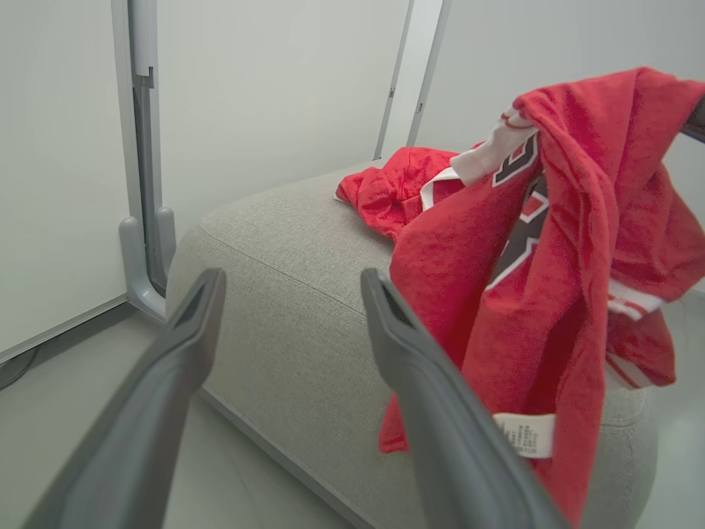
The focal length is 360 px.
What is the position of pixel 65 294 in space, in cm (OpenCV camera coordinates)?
(-49.7, 5.3, 55.9)

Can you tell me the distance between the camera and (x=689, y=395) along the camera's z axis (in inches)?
32.92

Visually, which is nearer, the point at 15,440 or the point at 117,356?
the point at 15,440

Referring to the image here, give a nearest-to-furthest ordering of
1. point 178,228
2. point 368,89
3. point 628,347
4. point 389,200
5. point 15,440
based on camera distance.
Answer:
point 628,347
point 389,200
point 15,440
point 178,228
point 368,89

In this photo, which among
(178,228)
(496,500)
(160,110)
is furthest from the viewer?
(178,228)

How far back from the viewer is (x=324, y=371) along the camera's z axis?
0.353 meters

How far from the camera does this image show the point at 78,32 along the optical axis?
1.432 feet

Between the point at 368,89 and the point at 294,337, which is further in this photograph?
the point at 368,89

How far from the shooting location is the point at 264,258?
0.398 metres

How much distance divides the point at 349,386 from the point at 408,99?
1253 mm

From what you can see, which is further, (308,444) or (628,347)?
(308,444)

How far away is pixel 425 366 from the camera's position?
0.073 metres

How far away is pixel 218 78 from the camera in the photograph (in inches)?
26.63

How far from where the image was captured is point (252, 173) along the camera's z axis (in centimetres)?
88.5

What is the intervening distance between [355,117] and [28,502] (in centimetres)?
124.6

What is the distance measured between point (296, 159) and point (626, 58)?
0.922 meters

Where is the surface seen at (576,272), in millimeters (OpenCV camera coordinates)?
(108, 4, 188)

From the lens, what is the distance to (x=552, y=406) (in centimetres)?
20.0

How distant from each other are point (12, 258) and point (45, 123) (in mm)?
209

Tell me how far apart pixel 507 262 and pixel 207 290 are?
0.169 m

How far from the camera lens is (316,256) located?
39.3cm

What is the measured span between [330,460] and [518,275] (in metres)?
0.299

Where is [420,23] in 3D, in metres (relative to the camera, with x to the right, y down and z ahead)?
(0.233, -0.825, 1.226)
